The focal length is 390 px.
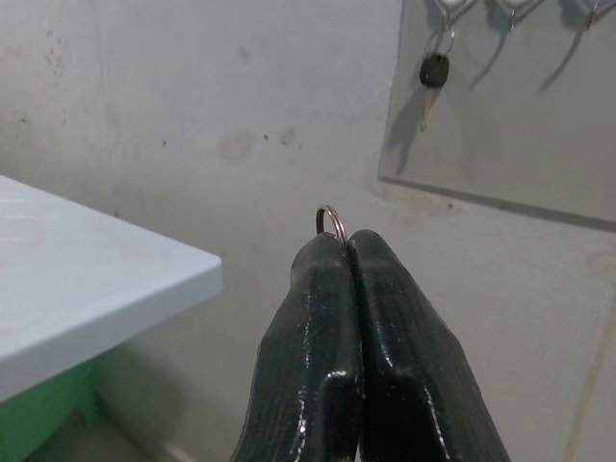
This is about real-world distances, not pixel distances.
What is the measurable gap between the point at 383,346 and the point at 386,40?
1.463 ft

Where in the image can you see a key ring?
(334, 218)

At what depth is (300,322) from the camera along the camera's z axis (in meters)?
0.063

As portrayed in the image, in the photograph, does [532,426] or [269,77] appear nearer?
[532,426]

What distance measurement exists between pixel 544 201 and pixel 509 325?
14.0 cm

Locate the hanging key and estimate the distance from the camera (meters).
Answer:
(432, 73), 0.409 meters

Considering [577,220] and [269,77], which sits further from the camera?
[269,77]

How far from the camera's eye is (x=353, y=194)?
0.507 metres

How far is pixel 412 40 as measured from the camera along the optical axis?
41.9 cm

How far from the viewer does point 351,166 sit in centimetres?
50.1

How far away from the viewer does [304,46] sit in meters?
0.506

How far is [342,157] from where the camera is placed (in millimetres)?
506

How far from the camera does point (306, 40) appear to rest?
0.502m

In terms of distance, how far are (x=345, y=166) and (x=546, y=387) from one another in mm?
335

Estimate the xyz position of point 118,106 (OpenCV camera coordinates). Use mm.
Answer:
(-379, -238, 796)

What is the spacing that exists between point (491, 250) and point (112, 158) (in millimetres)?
761

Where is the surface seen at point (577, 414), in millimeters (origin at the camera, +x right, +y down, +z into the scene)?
(280, 197, 409)

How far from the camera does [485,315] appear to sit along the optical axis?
438mm

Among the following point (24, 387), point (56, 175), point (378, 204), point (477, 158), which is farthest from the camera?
point (56, 175)
